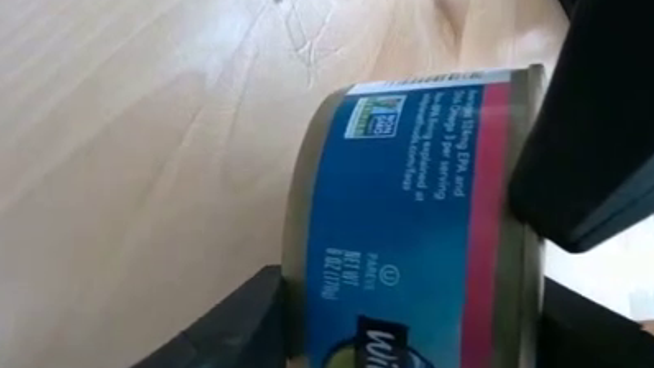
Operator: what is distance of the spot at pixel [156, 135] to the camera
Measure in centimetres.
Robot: 12.2 centimetres
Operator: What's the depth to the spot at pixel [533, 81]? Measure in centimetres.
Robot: 9.3 centimetres
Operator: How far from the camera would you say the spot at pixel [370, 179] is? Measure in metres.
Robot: 0.091 metres
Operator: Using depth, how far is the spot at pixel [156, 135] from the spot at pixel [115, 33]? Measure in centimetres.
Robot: 2.4 centimetres
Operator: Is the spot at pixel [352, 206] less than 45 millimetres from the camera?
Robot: no
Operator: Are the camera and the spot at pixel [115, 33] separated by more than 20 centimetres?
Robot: no
